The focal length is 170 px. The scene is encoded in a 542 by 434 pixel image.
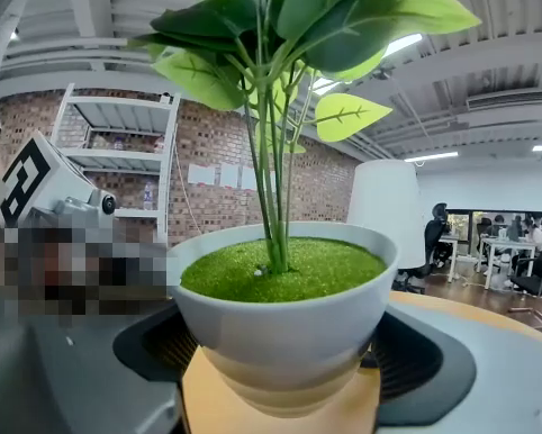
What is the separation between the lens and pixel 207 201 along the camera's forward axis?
193.0cm

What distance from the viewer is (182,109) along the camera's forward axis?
5.617 ft

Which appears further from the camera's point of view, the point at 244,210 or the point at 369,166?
the point at 244,210

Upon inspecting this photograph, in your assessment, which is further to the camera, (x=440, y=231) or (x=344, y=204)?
(x=344, y=204)

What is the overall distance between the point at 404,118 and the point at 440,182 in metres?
2.184

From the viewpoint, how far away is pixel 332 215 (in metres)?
2.974

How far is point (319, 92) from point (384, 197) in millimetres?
2013

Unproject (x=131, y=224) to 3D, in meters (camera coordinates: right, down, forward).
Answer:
(-1.417, 0.069, 1.500)

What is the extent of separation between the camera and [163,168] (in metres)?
1.157

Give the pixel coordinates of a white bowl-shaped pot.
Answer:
[285,307]

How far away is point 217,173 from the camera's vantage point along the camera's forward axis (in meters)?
1.968

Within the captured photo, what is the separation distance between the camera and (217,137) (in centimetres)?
194.0

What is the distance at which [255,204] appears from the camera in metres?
2.233

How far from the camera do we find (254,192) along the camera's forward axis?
2217mm

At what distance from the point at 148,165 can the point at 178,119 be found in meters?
0.717

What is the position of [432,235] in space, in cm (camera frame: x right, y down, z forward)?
(169.0, 19.4, 136.1)

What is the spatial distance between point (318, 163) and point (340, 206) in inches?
36.14

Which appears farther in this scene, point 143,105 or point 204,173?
point 204,173
